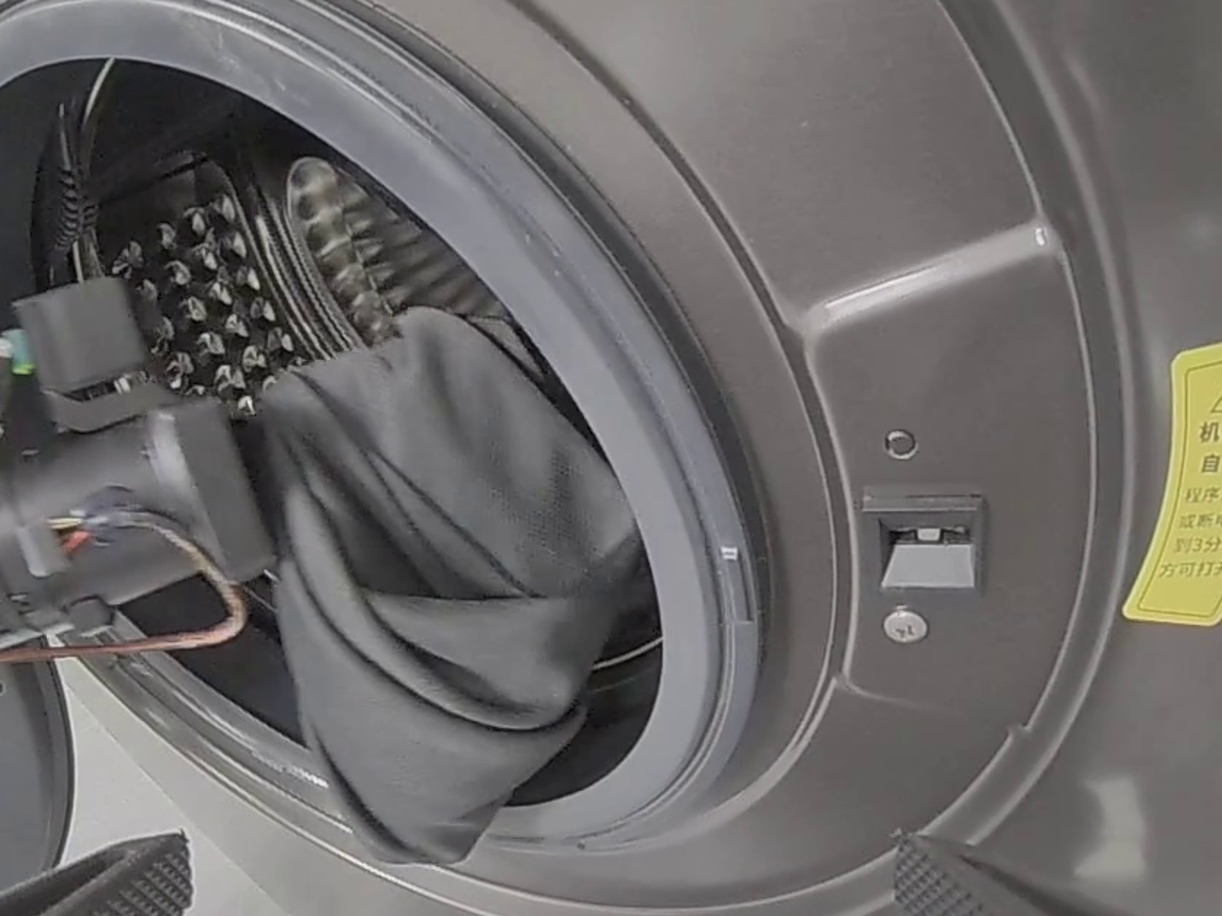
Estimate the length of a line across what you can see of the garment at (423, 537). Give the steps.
Physical size ≈ 13.6 cm
Edges: (330, 357), (542, 767)
Size in pixels = √((542 - 330)² + (767 - 357)²) = 462 px
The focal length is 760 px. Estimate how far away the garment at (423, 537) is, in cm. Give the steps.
Depth = focal length × physical size / size in pixels = 760 × 13.6 / 462 = 22.4 cm
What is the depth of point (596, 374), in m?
0.132
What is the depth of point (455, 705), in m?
0.196
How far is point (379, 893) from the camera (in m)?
0.402
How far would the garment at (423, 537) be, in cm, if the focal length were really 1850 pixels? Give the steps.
Depth = focal length × physical size / size in pixels = 1850 × 13.6 / 462 = 54.5 cm
